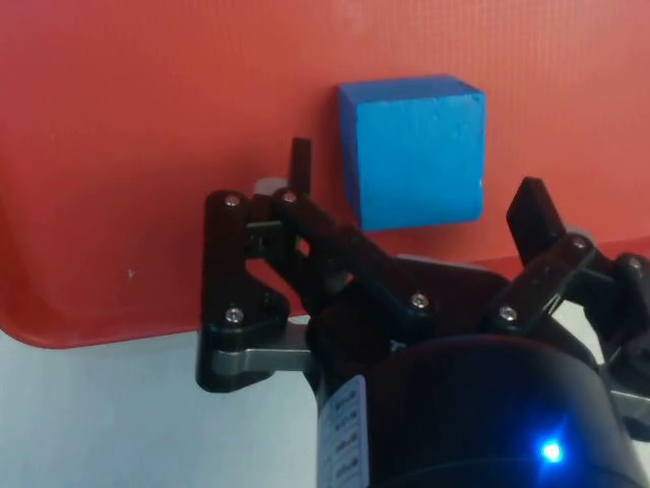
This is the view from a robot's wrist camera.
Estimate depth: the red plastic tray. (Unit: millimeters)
266 millimetres
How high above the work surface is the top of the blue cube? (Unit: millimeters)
52 millimetres
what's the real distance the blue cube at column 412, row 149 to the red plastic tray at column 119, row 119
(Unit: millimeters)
127 millimetres
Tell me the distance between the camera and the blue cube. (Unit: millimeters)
236 millimetres
